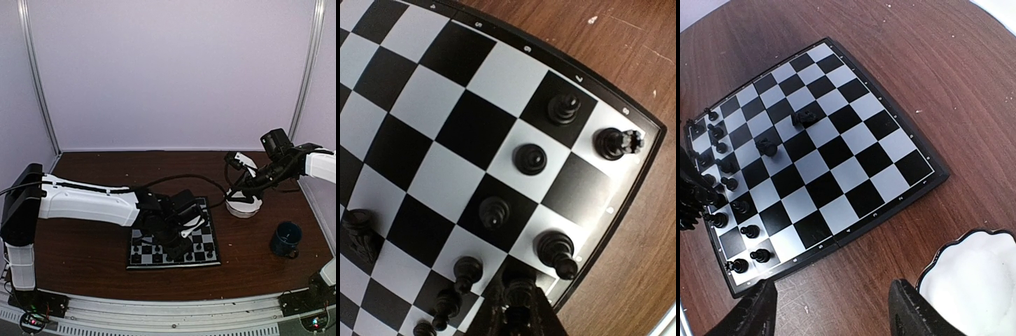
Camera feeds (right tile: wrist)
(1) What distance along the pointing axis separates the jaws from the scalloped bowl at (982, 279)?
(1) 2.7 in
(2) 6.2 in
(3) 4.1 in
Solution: (1)
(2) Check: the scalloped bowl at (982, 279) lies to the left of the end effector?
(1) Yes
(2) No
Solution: (2)
